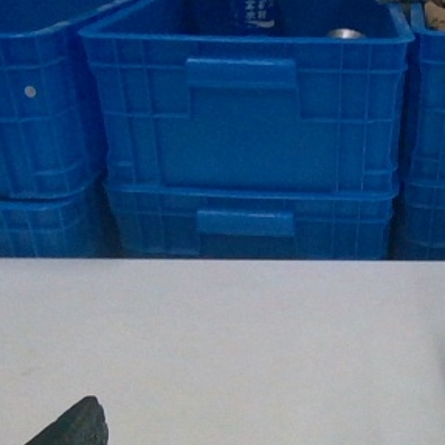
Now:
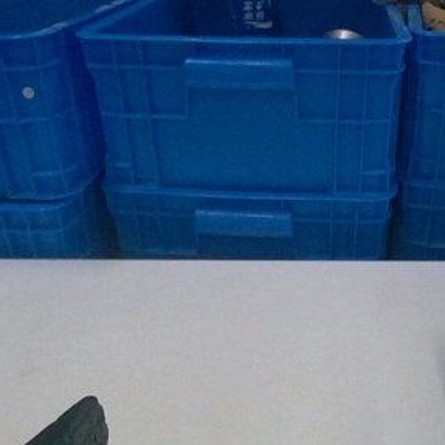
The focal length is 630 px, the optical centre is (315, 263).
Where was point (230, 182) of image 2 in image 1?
[231, 181]
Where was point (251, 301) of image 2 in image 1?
[253, 301]
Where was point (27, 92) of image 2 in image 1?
[28, 91]
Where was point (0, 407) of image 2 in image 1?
[2, 406]
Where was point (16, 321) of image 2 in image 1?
[17, 320]
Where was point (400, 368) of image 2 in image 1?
[402, 368]
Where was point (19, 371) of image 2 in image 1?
[20, 370]
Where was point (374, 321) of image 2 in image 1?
[376, 321]
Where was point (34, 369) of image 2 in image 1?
[36, 369]
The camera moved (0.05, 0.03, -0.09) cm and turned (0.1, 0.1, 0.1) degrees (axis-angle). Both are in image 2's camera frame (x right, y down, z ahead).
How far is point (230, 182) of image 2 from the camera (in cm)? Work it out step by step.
In image 1: (231, 181)
Lens distortion: small
Without the rotation = (231, 181) rotated by (-0.1, -0.1, -0.1) degrees = (230, 182)
Shift in x = 230 - 230 = 0 px, too small to triangulate
Depth by eye: about 65.3 cm
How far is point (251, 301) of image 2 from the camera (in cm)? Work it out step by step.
In image 1: (253, 301)
Lens distortion: small
Without the rotation = (253, 301) rotated by (-0.1, -0.1, -0.1) degrees = (252, 302)
Shift in x = 252 - 251 = 1 px, too small to triangulate
Depth by eye: about 57.3 cm
